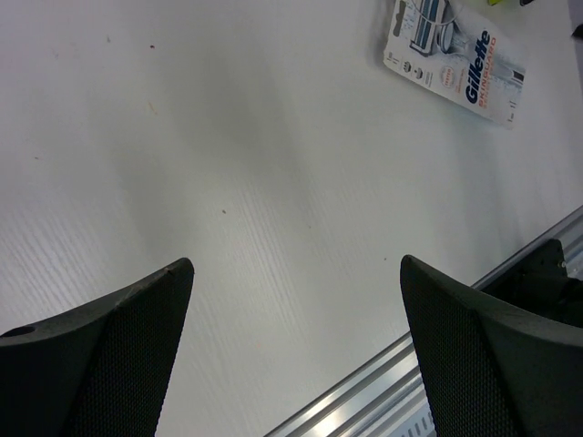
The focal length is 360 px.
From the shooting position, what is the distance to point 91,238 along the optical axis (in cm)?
25.8

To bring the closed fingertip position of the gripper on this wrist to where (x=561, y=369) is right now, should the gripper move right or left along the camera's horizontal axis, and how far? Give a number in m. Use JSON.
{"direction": "right", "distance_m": 0.045}

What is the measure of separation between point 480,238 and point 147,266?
15.06 inches

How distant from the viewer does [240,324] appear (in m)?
0.312

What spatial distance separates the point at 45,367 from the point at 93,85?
24.7cm

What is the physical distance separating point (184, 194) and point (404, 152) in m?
0.233

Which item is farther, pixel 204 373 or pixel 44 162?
pixel 204 373

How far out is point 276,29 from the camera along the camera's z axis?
31.0 centimetres

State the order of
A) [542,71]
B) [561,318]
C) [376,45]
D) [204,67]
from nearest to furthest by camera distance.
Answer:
[204,67], [376,45], [561,318], [542,71]

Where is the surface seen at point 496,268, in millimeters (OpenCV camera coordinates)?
(259, 62, 458)

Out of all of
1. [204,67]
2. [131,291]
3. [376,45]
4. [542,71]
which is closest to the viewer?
[131,291]

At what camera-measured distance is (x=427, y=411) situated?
41.4 centimetres

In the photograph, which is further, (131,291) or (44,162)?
(44,162)

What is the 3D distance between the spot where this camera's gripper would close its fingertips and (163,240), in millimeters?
167

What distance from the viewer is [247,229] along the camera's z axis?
0.309 metres

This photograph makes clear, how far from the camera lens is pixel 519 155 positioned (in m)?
0.466

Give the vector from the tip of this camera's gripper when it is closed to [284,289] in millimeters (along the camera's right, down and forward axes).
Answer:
(-9, 45, 179)

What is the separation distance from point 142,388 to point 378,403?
0.345 m

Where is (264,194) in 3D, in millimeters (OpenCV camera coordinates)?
(-28, -23, 314)

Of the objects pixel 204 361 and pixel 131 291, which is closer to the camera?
pixel 131 291

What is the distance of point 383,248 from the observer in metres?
0.376

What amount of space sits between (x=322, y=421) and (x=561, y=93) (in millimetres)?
536

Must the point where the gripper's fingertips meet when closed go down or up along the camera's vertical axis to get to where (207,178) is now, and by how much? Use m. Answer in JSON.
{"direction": "up", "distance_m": 0.052}

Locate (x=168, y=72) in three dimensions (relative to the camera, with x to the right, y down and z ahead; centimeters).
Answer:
(-9.9, -11.4, 27.4)

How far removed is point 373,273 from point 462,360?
11.14 inches

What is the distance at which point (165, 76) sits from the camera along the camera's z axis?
0.274m

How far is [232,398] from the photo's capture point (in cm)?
31.3
